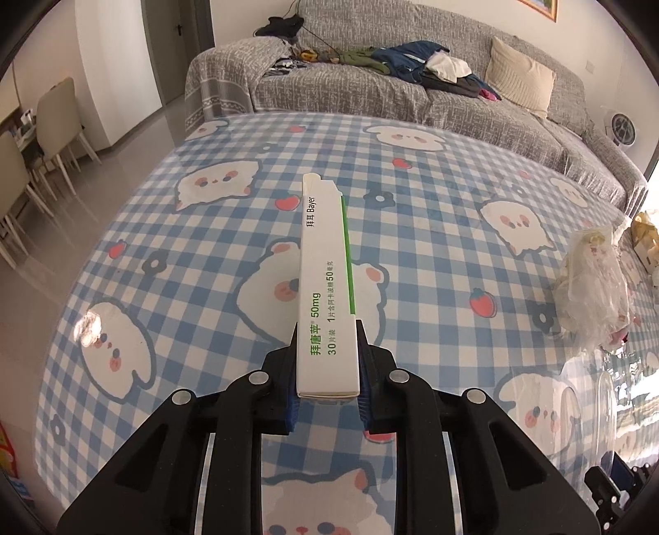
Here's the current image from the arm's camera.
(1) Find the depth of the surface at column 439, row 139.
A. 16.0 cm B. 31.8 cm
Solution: B
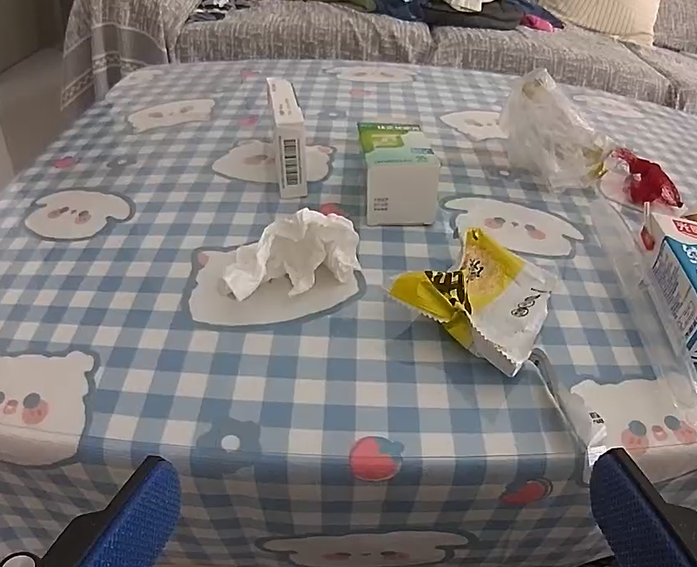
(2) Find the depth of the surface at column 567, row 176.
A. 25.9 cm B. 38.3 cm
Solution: B
